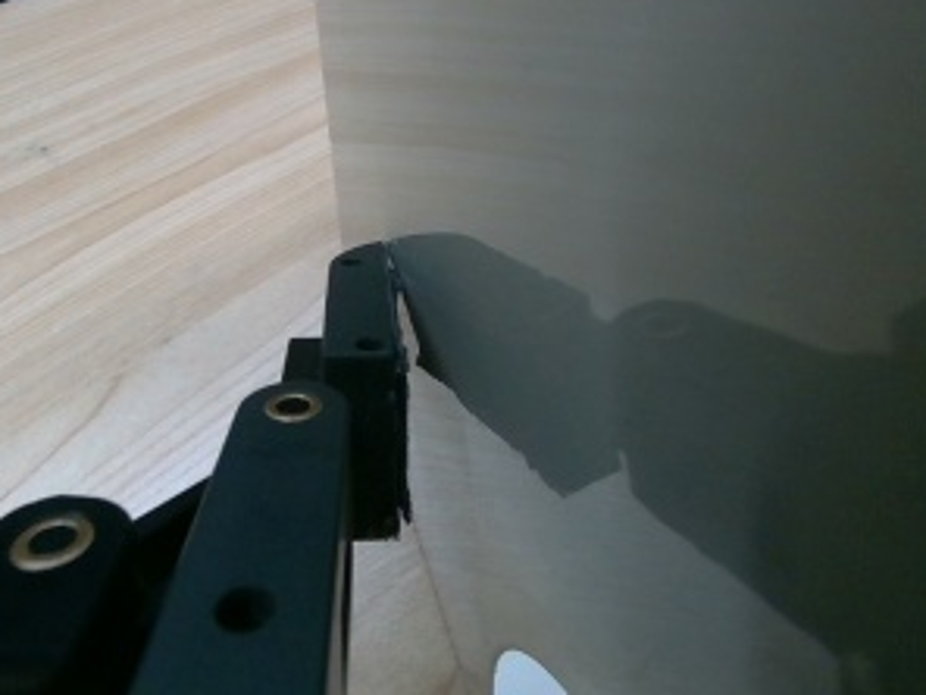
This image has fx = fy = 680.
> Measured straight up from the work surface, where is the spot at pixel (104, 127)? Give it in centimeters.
0.0 cm
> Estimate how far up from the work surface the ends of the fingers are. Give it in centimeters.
6.7 cm
